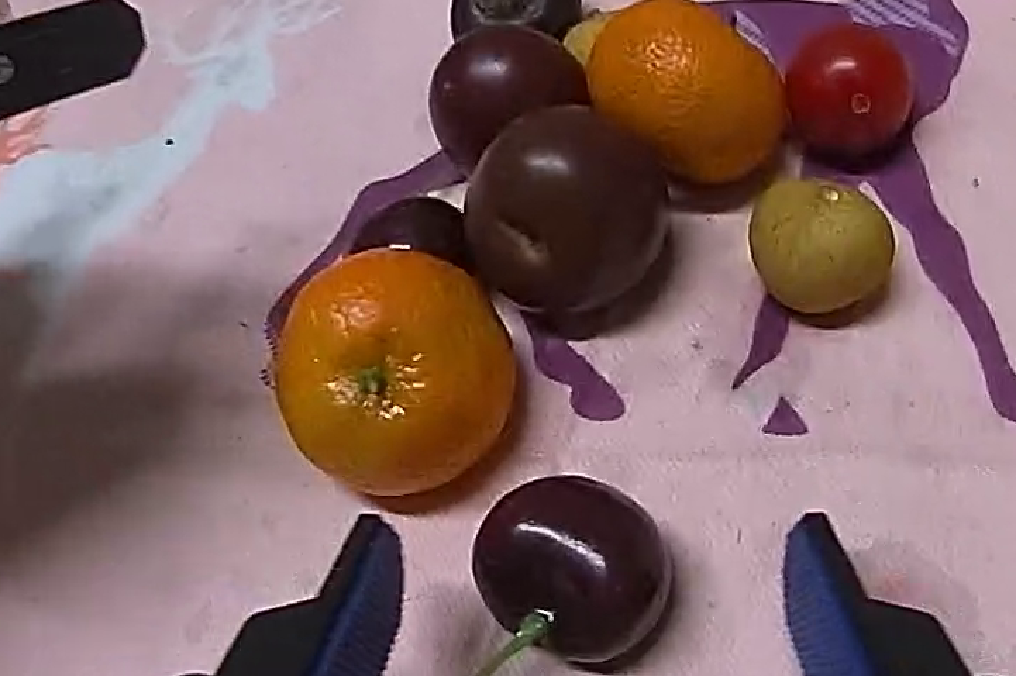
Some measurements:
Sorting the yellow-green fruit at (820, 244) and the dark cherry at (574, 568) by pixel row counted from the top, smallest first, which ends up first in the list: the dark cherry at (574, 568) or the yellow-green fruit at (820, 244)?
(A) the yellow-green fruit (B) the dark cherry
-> A
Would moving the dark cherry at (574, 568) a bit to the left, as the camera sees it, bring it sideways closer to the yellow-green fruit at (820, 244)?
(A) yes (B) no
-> B
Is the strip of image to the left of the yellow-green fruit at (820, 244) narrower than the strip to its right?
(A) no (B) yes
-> A
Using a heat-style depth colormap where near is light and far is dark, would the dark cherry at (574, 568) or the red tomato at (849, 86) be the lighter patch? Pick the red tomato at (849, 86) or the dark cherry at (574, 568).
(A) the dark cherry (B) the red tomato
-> A
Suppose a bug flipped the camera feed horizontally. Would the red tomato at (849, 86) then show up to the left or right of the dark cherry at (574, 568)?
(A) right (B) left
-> B
